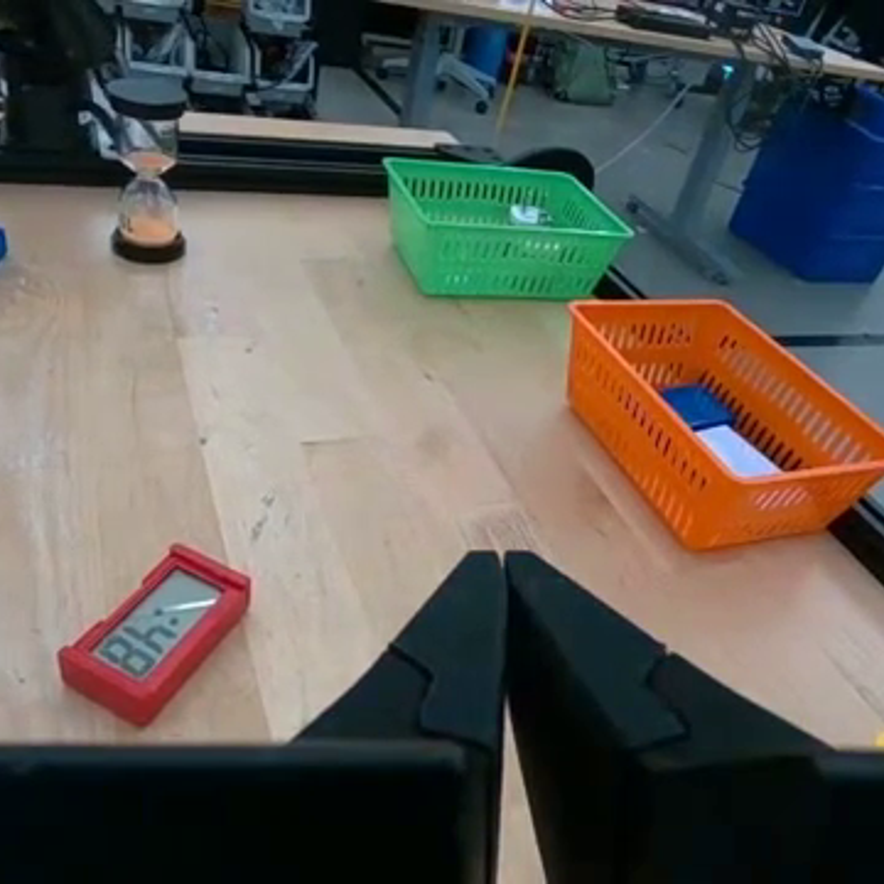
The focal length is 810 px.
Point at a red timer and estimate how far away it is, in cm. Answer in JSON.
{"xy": [131, 661], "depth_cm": 26.5}
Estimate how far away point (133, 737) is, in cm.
25.8
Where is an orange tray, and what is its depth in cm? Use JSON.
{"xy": [654, 345], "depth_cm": 46.6}
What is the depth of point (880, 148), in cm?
239.1
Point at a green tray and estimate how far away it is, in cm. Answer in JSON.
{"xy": [475, 256], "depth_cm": 51.6}
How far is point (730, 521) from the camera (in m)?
0.363
